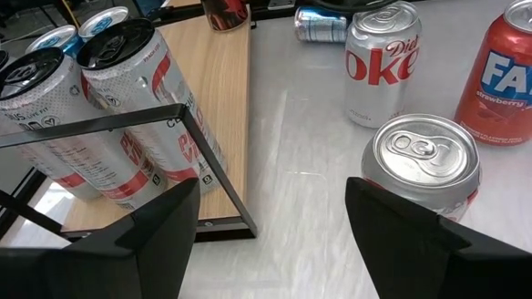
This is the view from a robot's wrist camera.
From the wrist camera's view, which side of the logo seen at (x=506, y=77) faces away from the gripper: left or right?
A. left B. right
B
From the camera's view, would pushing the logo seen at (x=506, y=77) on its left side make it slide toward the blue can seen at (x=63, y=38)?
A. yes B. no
B
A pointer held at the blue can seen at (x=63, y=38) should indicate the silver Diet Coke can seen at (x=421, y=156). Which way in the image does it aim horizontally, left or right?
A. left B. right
B
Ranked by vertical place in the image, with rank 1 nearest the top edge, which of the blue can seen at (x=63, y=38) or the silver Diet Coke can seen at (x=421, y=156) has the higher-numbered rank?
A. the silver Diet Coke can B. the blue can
A
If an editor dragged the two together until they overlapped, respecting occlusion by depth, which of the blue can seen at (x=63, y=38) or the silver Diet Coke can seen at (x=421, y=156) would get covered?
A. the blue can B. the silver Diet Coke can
A
